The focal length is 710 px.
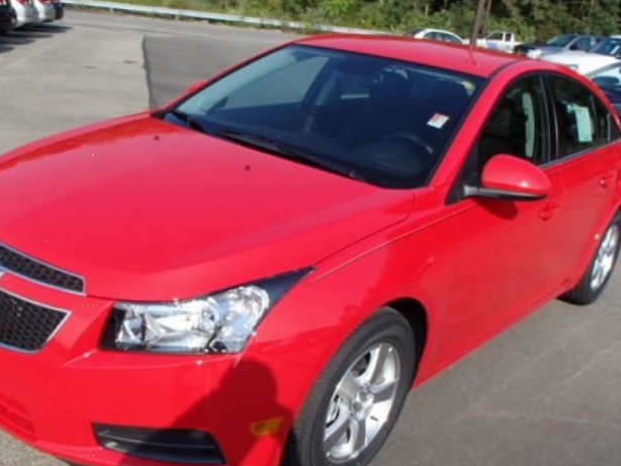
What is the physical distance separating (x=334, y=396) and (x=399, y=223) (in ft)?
2.33

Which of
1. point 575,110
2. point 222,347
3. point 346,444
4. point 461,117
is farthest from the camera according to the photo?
point 575,110

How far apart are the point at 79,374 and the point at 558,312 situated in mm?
3632

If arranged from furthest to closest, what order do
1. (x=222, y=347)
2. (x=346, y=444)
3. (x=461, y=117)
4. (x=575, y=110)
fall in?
1. (x=575, y=110)
2. (x=461, y=117)
3. (x=346, y=444)
4. (x=222, y=347)

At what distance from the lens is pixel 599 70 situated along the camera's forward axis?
14073mm

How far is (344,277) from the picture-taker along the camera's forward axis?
2.49m

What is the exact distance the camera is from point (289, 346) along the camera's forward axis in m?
2.30

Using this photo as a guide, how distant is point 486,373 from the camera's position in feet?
12.8

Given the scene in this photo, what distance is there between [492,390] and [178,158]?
79.1 inches

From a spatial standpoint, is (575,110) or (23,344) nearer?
(23,344)

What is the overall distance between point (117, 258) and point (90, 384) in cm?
40

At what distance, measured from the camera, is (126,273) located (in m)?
2.22

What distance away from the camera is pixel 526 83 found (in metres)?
3.79

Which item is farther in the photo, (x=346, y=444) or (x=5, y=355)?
(x=346, y=444)

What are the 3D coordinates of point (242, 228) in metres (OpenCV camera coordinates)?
(-0.24, -0.02, 2.50)

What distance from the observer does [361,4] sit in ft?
157

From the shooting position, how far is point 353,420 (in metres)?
2.81

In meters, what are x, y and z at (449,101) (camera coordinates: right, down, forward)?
(0.67, -0.63, 3.46)

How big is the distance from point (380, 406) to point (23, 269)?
59.4 inches

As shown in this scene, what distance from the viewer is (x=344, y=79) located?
3.79 meters

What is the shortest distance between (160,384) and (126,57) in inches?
614

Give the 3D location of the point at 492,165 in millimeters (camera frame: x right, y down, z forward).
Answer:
(797, -296, 3162)
